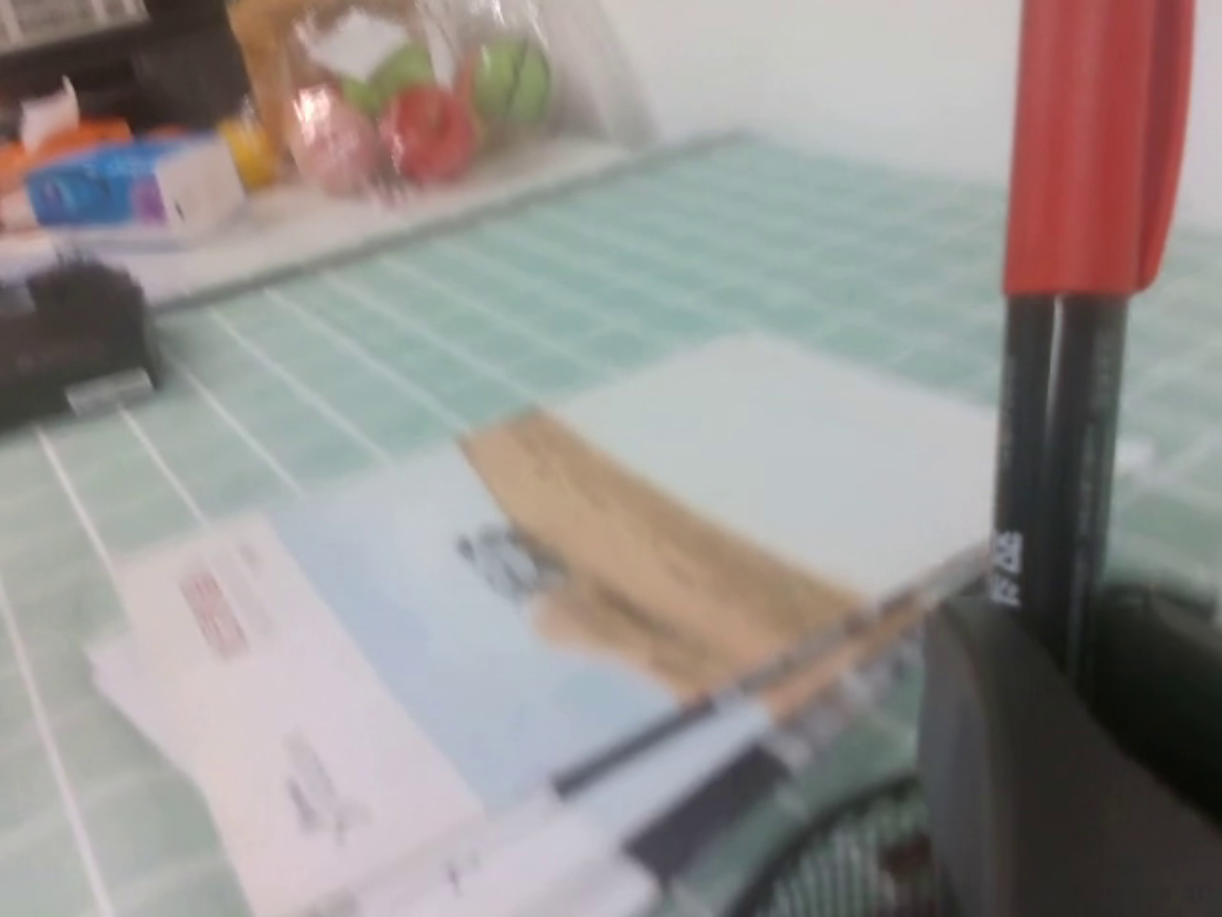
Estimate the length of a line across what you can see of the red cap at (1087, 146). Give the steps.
Physical span ≈ 1.6 cm
Opposite edges: (1013, 141), (1181, 153)
Span in the image = √((1181 − 1013)² + (153 − 141)²) = 168 px
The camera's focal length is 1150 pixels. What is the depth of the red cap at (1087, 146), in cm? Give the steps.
Distance from the camera = focal length × physical span / span in the image = 1150 × 1.6 / 168 = 11.0 cm
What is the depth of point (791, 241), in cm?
70.4
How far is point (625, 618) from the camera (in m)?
0.37
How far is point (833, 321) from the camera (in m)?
0.58
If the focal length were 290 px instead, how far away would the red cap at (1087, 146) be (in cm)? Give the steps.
Distance from the camera = focal length × physical span / span in the image = 290 × 1.6 / 168 = 2.8 cm
